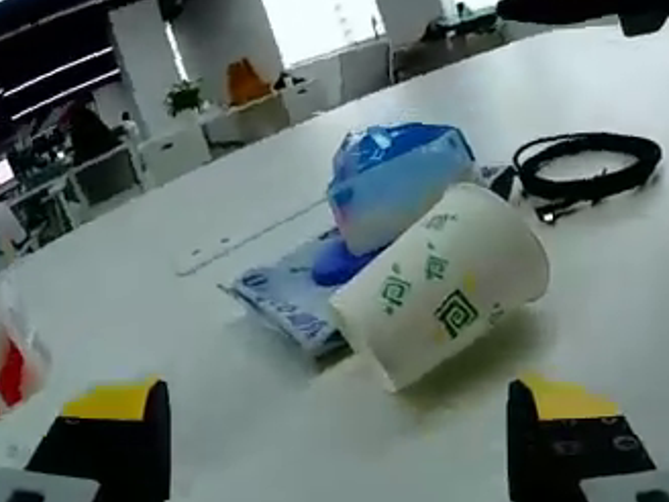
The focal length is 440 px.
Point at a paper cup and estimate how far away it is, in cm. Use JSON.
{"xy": [468, 264], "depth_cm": 17.1}
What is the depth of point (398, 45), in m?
3.025
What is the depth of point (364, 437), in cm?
16.6
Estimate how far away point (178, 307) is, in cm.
34.0
